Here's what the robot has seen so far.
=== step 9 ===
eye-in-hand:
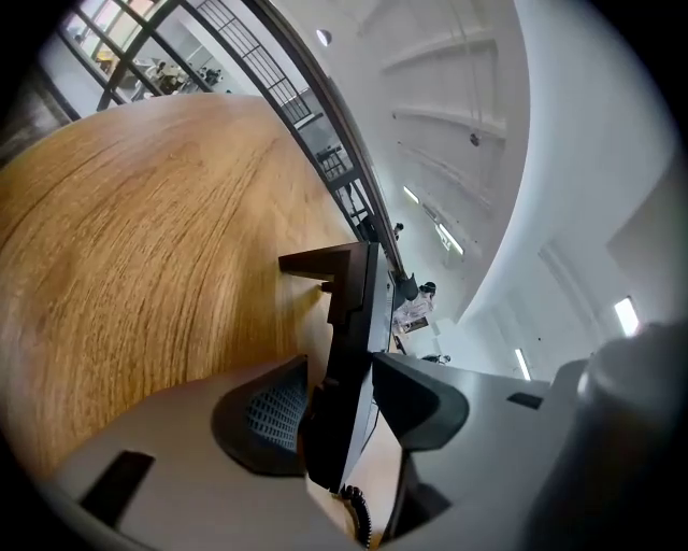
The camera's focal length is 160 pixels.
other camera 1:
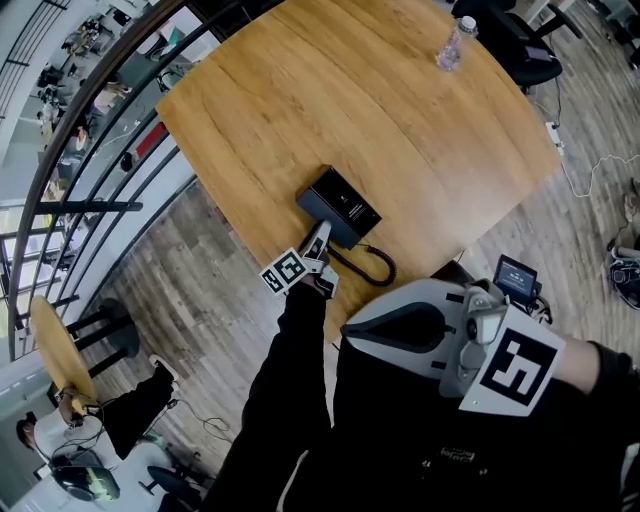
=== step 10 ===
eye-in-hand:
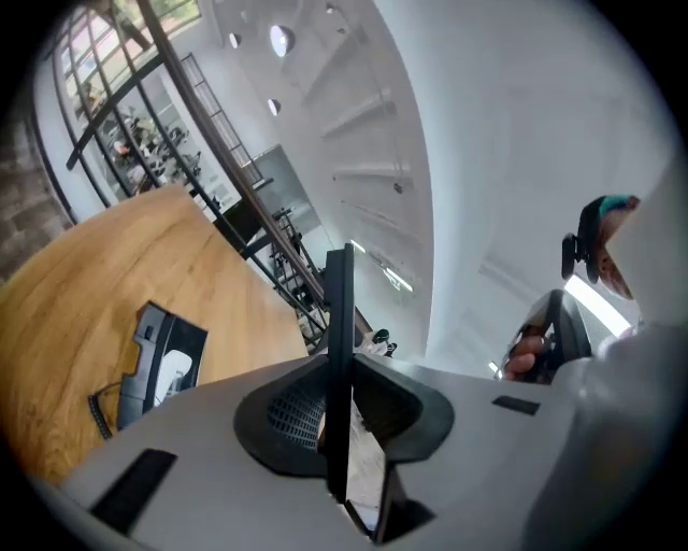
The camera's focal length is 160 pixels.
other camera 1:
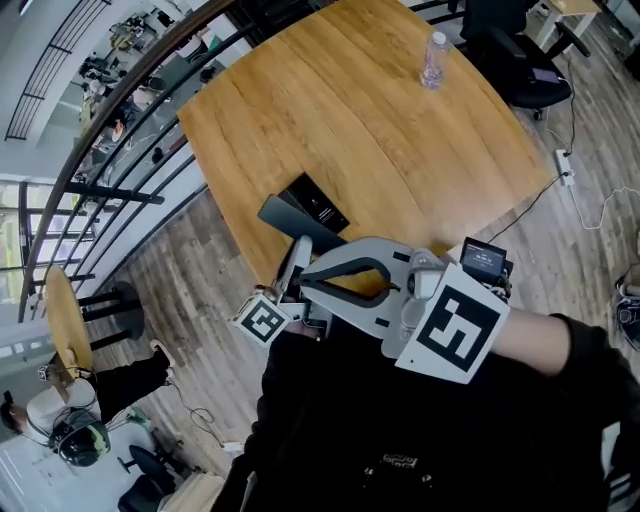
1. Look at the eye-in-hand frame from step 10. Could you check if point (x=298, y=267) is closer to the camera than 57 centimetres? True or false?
false
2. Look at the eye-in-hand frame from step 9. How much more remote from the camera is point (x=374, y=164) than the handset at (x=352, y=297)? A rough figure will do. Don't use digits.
five hundred seventy-seven centimetres
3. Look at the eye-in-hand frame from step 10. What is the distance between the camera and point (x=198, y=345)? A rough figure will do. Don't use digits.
twenty-one centimetres
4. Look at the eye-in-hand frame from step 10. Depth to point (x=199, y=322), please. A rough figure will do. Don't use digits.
thirty-three centimetres
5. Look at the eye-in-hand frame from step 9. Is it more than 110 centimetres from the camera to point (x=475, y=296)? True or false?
true
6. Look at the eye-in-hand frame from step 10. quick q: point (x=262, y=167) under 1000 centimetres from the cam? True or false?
true
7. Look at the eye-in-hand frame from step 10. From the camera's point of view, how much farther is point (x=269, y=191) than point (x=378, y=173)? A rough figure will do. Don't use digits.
two hundred five centimetres
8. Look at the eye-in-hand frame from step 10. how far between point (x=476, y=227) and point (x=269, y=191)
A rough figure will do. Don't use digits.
six hundred sixty-six centimetres
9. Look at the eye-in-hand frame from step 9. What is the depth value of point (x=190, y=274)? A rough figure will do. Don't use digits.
seven centimetres
